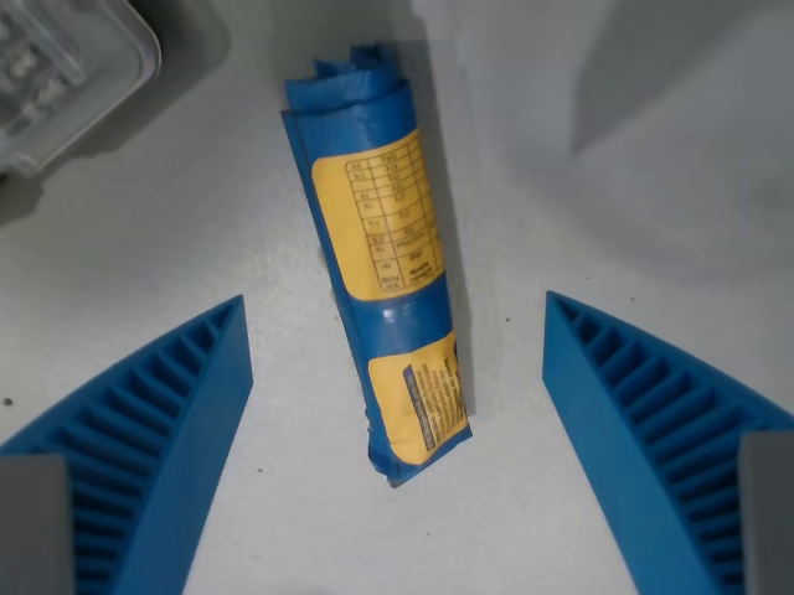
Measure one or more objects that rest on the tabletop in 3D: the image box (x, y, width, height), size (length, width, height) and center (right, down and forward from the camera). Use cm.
blue folded wrapper: [283, 46, 188, 437]; [14.7, 3.8, 2.9]; [-0.3, -0.6, 25.3] cm

